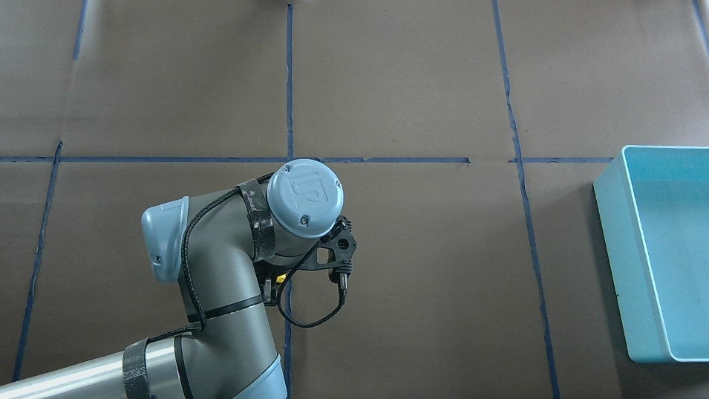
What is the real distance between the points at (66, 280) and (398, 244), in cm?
53.3
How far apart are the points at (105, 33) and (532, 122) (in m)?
0.808
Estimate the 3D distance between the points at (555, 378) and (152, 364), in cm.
60.5
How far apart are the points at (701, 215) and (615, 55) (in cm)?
33.5
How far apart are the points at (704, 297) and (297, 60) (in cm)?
78.4
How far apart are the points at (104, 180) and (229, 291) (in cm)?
50.9
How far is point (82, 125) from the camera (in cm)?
92.4
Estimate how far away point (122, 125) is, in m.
0.926
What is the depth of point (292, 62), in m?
0.974
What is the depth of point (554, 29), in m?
1.003
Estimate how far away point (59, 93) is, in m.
0.939
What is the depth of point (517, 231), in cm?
85.4
